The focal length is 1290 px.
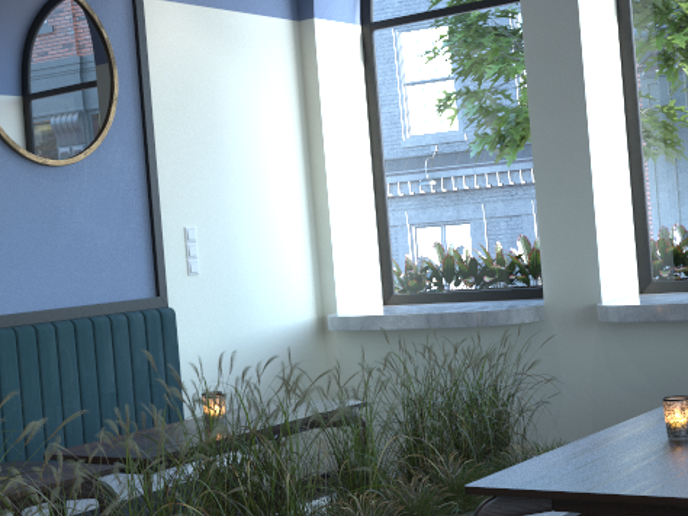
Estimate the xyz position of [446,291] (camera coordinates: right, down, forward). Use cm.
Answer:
(59, 19, 749)

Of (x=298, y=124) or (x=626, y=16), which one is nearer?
(x=626, y=16)

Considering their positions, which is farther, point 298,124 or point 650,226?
point 298,124

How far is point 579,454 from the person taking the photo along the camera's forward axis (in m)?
3.61

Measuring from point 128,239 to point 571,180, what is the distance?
2.21 m

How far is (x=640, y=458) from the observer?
11.4 feet

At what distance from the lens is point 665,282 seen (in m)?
6.70

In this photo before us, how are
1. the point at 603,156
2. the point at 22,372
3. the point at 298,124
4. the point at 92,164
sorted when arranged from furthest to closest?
1. the point at 298,124
2. the point at 603,156
3. the point at 92,164
4. the point at 22,372

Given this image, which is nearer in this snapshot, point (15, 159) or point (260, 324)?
point (15, 159)

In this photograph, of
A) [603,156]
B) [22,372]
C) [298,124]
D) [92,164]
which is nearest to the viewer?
[22,372]

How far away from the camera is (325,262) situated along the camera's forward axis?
24.1ft

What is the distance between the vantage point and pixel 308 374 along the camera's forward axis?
724cm

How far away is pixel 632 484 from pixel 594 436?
75cm

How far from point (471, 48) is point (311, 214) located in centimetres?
130

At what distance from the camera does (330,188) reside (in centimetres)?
734

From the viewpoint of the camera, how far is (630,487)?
3.11 metres

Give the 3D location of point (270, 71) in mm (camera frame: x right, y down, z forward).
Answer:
(-407, -1031, 7125)

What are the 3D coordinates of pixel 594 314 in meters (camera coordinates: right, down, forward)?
(1.24, 0.28, 6.43)

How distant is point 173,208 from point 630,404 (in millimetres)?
2457

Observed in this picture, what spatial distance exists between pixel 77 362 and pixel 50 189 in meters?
0.78

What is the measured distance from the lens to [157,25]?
252 inches

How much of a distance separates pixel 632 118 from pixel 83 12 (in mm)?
2862

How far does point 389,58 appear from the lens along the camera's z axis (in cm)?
762
